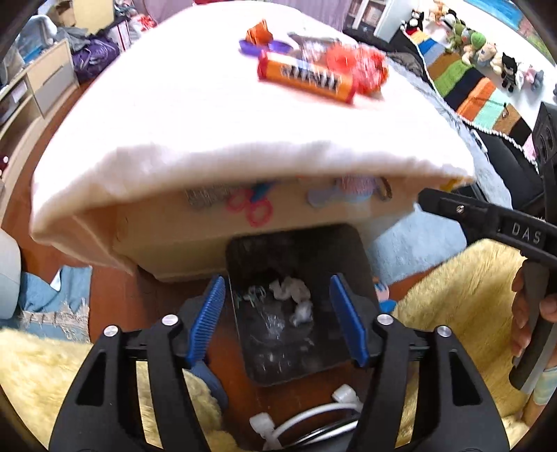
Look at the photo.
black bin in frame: True
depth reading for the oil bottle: No oil bottle in this image
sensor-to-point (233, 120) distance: 13.5 cm
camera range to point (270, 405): 34.6 cm
